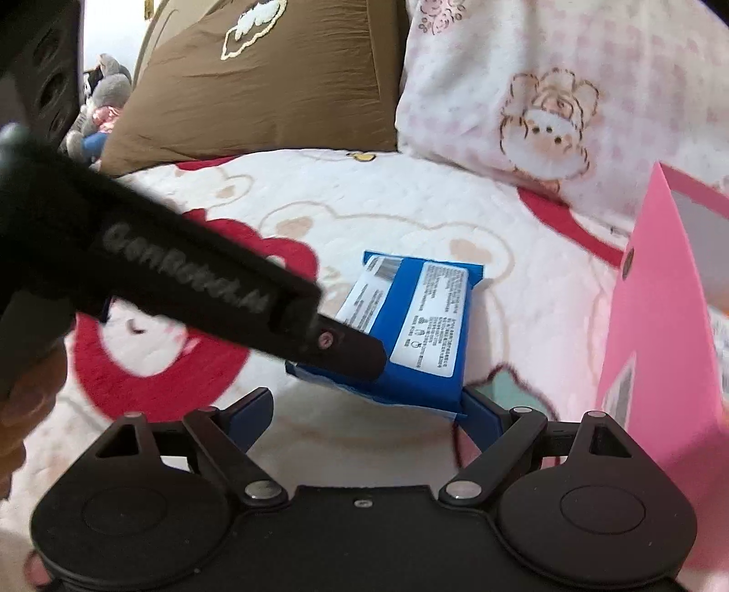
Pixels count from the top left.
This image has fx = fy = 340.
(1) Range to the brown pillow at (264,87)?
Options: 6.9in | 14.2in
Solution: 14.2in
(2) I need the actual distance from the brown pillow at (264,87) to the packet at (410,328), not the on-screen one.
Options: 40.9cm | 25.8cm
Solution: 40.9cm
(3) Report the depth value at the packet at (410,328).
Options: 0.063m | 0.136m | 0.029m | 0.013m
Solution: 0.136m
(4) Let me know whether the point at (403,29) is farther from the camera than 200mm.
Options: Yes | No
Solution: Yes
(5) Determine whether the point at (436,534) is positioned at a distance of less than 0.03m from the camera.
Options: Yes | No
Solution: No
